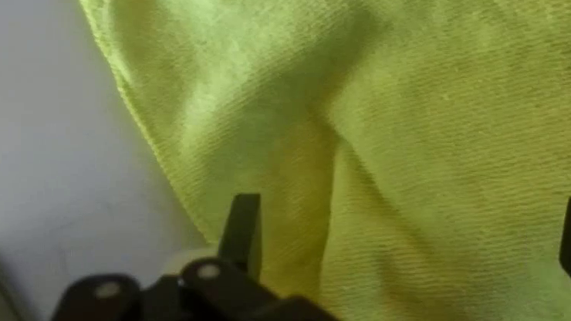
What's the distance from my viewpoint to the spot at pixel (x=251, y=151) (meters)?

0.231m

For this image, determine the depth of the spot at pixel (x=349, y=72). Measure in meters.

0.212m

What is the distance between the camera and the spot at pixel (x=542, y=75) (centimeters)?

18.9cm

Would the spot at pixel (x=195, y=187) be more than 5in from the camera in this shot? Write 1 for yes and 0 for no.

1

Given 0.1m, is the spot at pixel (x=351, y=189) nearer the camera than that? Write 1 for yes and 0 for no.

0

